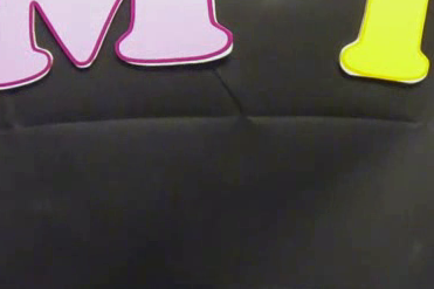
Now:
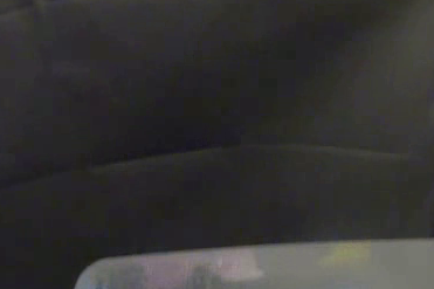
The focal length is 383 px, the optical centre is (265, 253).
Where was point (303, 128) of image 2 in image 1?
[283, 271]
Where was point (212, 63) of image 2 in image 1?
[193, 209]
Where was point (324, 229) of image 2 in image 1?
out of view
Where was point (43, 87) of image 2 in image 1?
[22, 220]
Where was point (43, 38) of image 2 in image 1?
[21, 168]
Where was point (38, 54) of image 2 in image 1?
[15, 185]
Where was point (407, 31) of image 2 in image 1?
[393, 167]
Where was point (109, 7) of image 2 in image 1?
[87, 143]
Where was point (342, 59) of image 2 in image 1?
[325, 202]
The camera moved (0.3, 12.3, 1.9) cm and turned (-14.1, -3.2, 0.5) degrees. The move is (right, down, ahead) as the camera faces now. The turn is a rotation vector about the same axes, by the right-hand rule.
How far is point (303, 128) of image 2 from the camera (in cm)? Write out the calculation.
Same point in image 1: (283, 271)
Lens distortion: too large to triangulate
Depth by eye ≈ 63.4 cm
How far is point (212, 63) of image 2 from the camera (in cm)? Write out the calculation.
Same point in image 1: (193, 209)
Lens distortion: too large to triangulate
Depth by eye ≈ 51.7 cm
